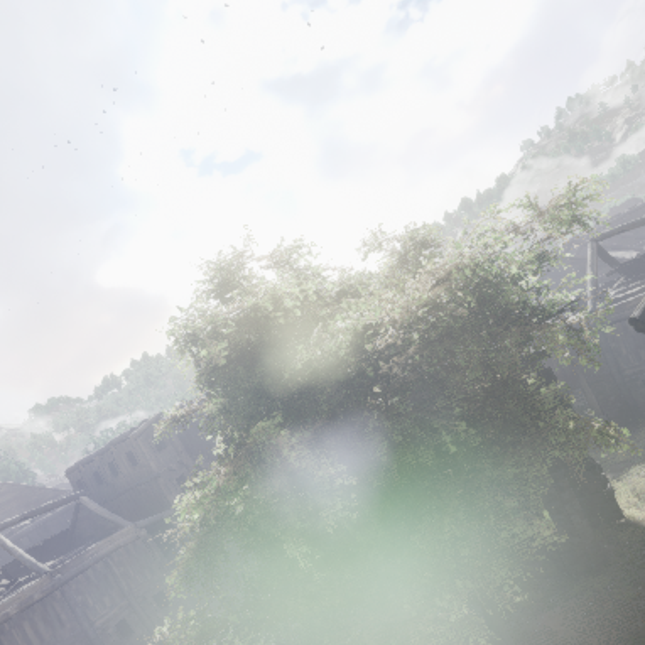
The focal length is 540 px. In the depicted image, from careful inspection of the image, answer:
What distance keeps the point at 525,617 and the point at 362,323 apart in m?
11.8

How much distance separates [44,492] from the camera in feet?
138

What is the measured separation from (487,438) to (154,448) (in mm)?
24722

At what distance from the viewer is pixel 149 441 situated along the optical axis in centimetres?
3052

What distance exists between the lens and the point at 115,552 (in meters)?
25.7

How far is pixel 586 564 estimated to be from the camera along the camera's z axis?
15.0 metres

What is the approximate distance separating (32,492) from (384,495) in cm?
4137

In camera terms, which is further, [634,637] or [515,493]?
[634,637]

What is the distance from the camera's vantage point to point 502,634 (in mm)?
11315

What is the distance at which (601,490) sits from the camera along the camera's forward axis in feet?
57.6

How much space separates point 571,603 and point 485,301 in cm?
1026

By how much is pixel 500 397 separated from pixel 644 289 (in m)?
21.8

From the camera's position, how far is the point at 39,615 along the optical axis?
22.1 metres

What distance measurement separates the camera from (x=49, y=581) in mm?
23086

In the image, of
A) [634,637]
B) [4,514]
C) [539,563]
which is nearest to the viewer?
[634,637]

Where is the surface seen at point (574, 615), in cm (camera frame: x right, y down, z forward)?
(657, 769, 1314)

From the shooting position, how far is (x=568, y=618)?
13.1 m

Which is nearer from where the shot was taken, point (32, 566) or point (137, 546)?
point (32, 566)

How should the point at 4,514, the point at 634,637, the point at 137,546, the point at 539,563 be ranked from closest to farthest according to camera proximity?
the point at 634,637, the point at 539,563, the point at 137,546, the point at 4,514

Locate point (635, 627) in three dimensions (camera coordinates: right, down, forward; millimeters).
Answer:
(7326, 7177, 11779)

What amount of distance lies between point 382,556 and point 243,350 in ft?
14.3

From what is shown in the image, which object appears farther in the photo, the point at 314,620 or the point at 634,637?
the point at 634,637

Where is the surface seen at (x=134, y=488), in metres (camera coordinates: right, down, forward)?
(-11.34, 10.17, 31.12)
